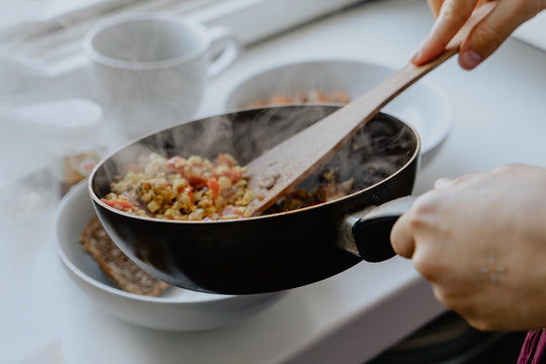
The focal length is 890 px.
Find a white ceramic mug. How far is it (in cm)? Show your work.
Pixel: (155, 69)
Edges: (94, 87), (238, 42)
Span in pixels = sqrt((238 - 94)^2 + (87 - 42)^2) = 151 px
Actual span: about 12.5 cm
Distance from the camera = focal length * actual span / span in pixels = 890 * 12.5 / 151 = 73.7 cm
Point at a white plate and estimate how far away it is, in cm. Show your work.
Pixel: (356, 84)
Edges: (241, 80), (449, 110)
Span in pixels = sqrt((449 - 241)^2 + (110 - 80)^2) = 210 px
Actual span: about 18.8 cm
Distance from the camera = focal length * actual span / span in pixels = 890 * 18.8 / 210 = 79.7 cm
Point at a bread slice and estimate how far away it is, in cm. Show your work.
Pixel: (118, 262)
Edges: (83, 231), (157, 295)
Span in pixels = sqrt((157 - 83)^2 + (295 - 231)^2) = 98 px
Actual span: about 6.9 cm
Distance from the camera = focal length * actual span / span in pixels = 890 * 6.9 / 98 = 62.7 cm
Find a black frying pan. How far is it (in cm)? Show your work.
Pixel: (274, 233)
Edges: (107, 230), (414, 178)
Span in pixels = sqrt((414 - 107)^2 + (230 - 178)^2) = 311 px
Actual span: about 18.2 cm
Distance from the camera = focal length * actual span / span in pixels = 890 * 18.2 / 311 = 52.1 cm
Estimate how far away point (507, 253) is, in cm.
43.8
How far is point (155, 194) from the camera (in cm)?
58.3
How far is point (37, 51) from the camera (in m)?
0.833
